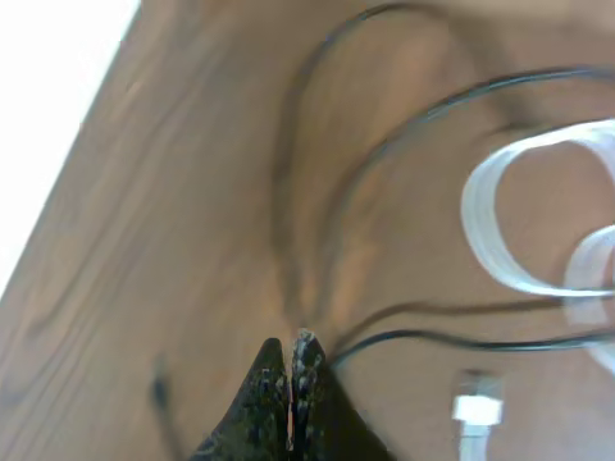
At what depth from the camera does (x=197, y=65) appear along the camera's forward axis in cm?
39.5

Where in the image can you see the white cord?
(541, 224)

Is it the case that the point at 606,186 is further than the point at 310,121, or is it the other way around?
the point at 310,121

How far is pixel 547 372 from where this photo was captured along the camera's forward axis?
246mm

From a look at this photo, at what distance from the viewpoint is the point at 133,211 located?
0.386m

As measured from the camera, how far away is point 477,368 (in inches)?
10.18

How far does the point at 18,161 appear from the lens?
39.7 cm

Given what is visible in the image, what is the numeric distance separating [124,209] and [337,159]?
0.214m

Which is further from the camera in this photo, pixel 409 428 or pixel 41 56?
pixel 41 56

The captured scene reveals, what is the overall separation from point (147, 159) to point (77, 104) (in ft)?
0.404

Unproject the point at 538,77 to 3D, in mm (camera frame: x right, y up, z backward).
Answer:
(151, 100, -280)

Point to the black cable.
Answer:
(451, 343)

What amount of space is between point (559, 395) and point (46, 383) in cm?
41.9

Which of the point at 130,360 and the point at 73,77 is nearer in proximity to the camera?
the point at 130,360

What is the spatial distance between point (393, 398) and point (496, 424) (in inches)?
2.34

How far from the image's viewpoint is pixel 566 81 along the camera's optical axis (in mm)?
274

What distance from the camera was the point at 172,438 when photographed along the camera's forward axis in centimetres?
32.3

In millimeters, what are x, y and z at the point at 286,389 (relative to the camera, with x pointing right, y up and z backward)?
(-4, -29, -77)

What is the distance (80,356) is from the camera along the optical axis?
0.373 metres
